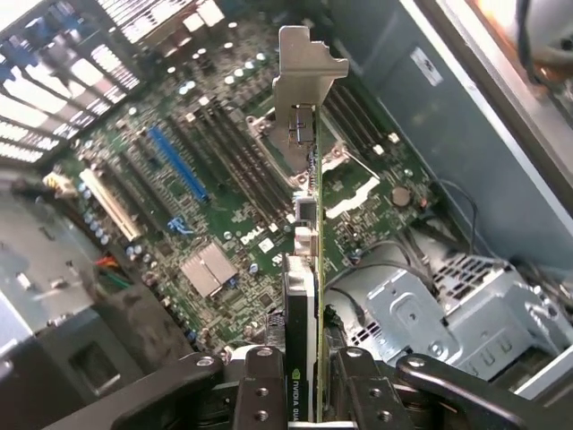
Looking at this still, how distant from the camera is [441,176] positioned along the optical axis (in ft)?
1.179

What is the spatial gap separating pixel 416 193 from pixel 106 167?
329 mm

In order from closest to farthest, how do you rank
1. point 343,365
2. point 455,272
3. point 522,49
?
point 343,365
point 455,272
point 522,49

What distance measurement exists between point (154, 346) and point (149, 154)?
7.64 inches

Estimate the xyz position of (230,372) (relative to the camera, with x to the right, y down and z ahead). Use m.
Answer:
(-0.016, 0.045, 0.103)

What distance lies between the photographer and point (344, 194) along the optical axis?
0.378m

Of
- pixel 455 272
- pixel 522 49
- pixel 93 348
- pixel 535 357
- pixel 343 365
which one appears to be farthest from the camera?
pixel 522 49

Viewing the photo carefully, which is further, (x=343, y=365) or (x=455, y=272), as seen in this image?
(x=455, y=272)

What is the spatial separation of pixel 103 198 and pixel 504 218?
1.257 ft

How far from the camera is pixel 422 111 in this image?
1.030ft

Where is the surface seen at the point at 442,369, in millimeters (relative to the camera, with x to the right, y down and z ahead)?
(43, 41, 96)

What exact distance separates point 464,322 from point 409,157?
0.176m

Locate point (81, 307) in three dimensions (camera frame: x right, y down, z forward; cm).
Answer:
(-16.4, 7.1, 28.2)

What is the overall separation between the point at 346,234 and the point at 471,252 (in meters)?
0.132

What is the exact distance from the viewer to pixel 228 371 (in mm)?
103

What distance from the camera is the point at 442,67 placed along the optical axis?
0.251 metres

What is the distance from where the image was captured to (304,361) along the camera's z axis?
5.03 inches

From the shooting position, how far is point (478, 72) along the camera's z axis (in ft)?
0.750

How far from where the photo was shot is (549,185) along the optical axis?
23.1 centimetres

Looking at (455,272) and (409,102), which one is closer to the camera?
(409,102)

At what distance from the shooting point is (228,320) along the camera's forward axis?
37.4cm

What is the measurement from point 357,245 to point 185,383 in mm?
307
